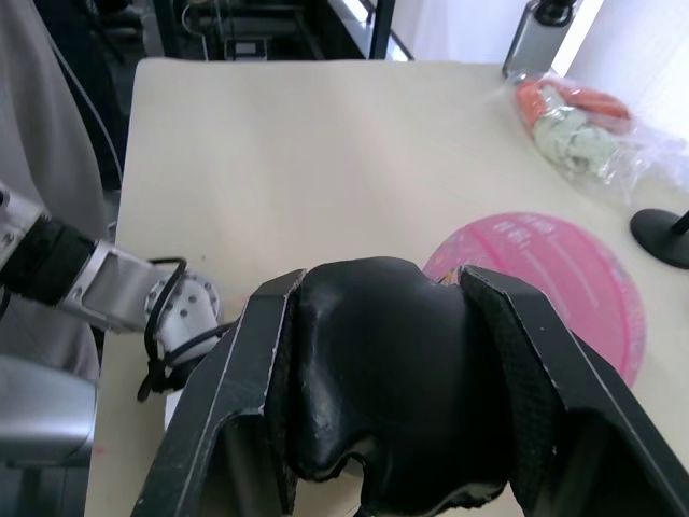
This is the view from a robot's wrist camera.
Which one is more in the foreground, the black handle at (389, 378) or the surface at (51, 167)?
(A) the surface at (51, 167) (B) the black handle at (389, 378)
(B)
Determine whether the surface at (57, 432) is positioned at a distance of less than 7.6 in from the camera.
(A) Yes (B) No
(B)
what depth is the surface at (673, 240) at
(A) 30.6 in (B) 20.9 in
(B)
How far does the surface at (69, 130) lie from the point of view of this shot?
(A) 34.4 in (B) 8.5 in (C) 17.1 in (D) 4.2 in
(A)
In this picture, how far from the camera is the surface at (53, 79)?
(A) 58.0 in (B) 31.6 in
(B)
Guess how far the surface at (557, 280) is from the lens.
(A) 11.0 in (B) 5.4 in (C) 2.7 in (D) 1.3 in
(A)
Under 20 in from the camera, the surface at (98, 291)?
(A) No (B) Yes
(B)
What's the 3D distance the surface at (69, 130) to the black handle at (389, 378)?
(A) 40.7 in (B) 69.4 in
(A)
